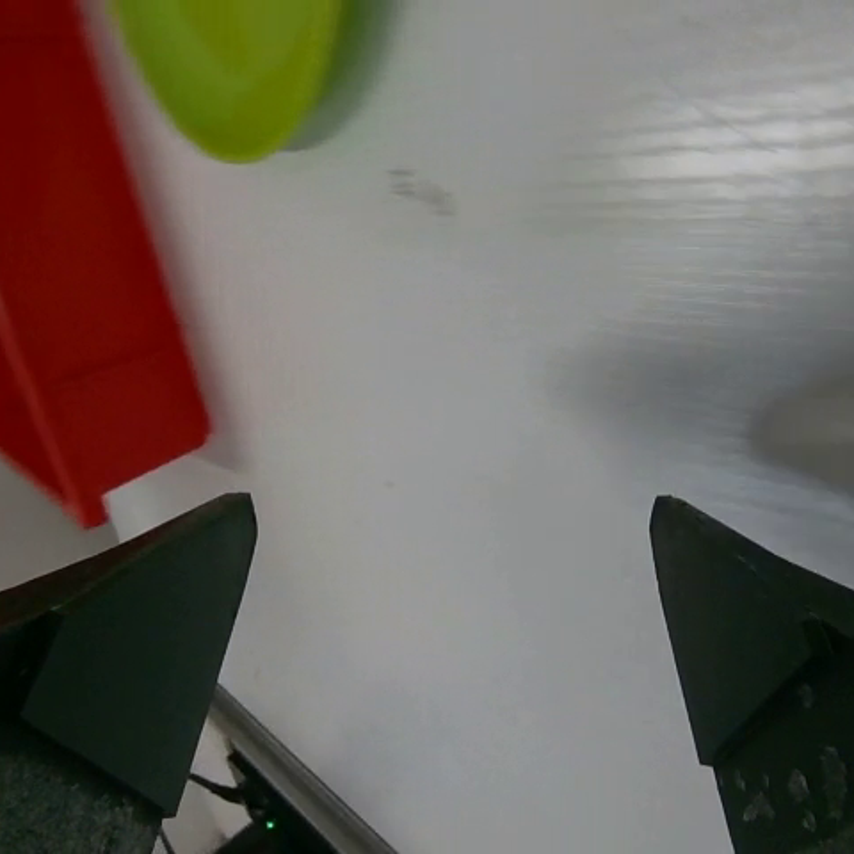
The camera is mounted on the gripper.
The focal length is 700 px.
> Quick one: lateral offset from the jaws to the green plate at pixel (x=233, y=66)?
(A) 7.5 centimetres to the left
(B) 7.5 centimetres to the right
A
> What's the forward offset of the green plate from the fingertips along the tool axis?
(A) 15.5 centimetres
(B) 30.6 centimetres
A
